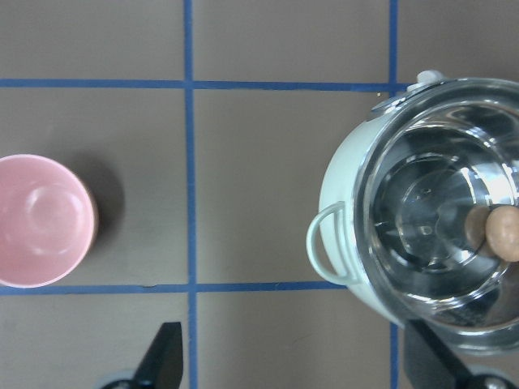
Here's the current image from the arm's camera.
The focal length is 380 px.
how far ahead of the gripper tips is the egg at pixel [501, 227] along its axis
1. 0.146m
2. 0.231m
2

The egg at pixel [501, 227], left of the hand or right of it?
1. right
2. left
1

